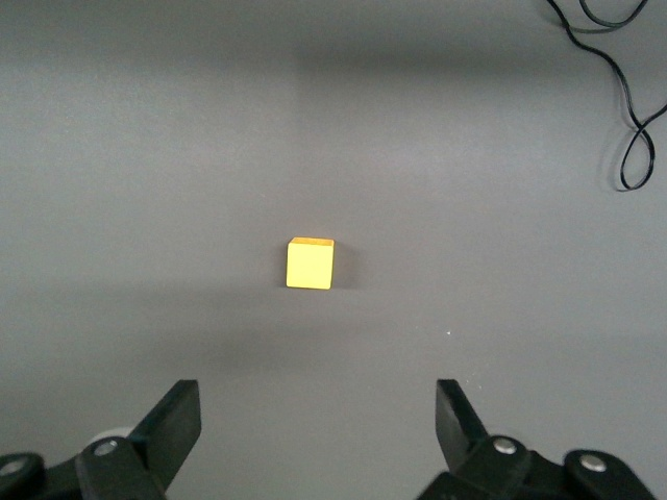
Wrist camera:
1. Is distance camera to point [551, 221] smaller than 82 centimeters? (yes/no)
Yes.
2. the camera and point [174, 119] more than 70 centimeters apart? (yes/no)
No.
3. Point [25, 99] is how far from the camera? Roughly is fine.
Approx. 47 centimeters.
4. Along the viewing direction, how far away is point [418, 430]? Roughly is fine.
Approx. 53 centimeters.
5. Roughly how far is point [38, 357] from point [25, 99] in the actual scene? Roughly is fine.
Approx. 32 centimeters.
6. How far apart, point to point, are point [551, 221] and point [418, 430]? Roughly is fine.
Approx. 32 centimeters.
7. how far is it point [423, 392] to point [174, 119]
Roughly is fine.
Approx. 46 centimeters.
